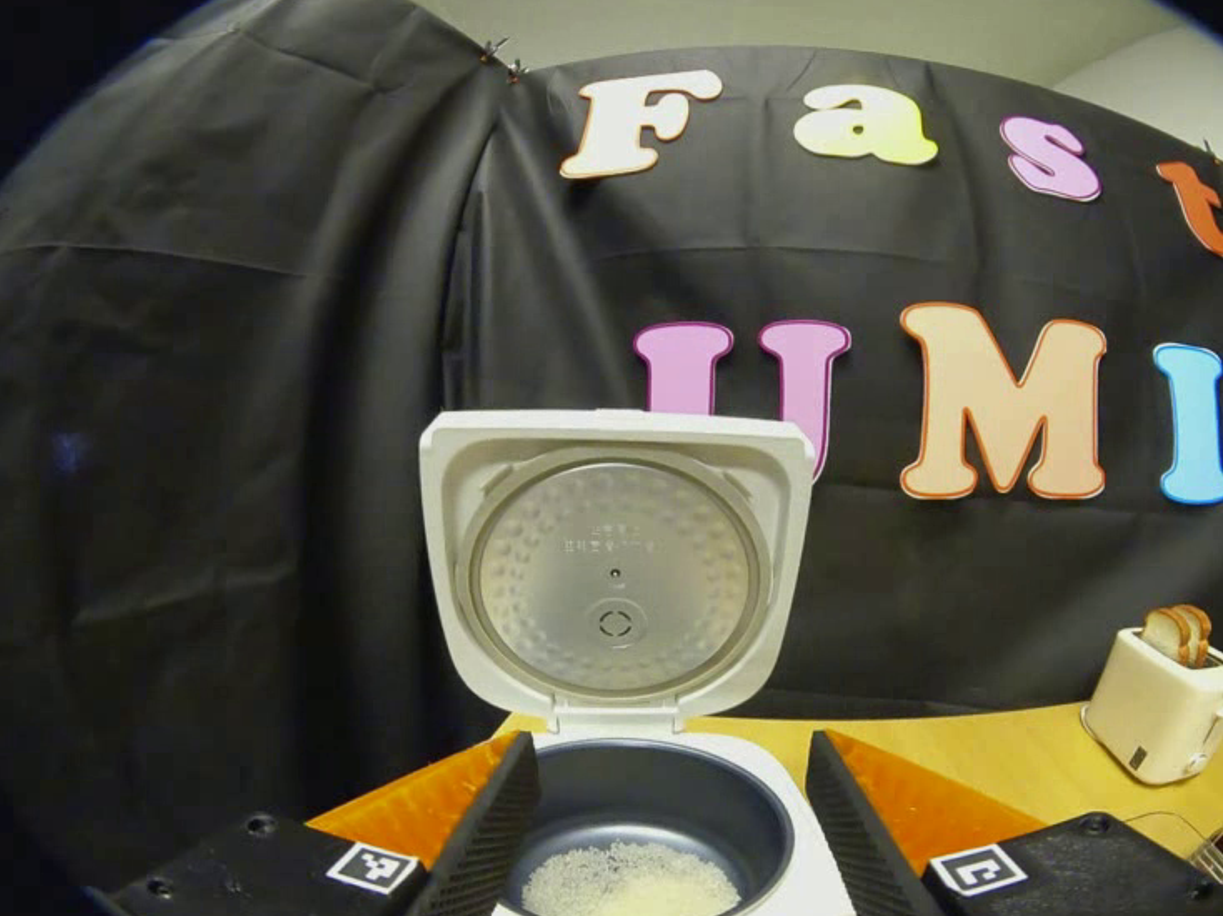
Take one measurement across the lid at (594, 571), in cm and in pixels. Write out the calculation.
Actual size ≈ 22.2 cm
Opposite edges: (432, 571), (795, 571)
Apparent size = 795 − 432 = 363 px
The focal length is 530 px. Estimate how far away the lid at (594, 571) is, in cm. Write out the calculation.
Distance = focal length × actual size ÷ apparent size = 530 × 22.2 ÷ 363 = 32.4 cm
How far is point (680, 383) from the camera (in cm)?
71.1
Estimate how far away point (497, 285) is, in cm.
70.1
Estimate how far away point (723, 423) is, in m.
0.29
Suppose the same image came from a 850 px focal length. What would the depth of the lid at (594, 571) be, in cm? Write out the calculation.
Distance = focal length × actual size ÷ apparent size = 850 × 22.2 ÷ 363 = 52.0 cm
